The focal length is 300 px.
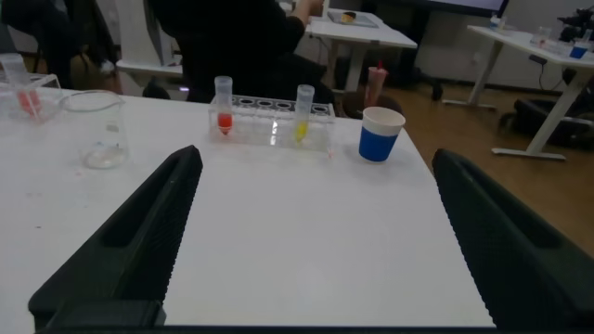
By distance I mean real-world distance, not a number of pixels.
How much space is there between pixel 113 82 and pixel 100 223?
8.632ft

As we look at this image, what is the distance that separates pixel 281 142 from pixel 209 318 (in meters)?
0.364

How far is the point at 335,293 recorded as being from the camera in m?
0.354

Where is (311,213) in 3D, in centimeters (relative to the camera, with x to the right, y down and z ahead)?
(2.5, 6.6, 45.8)

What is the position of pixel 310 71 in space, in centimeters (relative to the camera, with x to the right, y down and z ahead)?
(6.2, -39.4, 120.3)

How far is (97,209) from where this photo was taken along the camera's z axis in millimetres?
421

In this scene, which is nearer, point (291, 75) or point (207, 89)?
point (291, 75)

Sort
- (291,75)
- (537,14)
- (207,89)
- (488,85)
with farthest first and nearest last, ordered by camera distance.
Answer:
(488,85)
(537,14)
(207,89)
(291,75)

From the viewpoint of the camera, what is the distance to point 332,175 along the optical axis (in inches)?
21.42

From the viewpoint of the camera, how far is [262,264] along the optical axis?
376 millimetres

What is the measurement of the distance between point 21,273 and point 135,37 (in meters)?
2.125

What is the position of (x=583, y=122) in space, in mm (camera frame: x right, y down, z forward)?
(2255, -379, 2331)

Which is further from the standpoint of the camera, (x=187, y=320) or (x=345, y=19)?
(x=345, y=19)

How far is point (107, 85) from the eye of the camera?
8.135 ft

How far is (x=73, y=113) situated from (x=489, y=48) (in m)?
3.989

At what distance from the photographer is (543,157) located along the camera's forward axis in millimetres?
2214

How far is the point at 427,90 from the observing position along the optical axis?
3.199m

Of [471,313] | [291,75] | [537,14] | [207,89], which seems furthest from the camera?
[537,14]

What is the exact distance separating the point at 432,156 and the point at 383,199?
1787 millimetres

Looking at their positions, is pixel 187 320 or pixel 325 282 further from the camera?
pixel 325 282

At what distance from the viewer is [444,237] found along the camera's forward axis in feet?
1.463

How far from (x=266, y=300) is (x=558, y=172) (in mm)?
2589

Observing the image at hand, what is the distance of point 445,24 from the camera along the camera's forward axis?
10.332ft
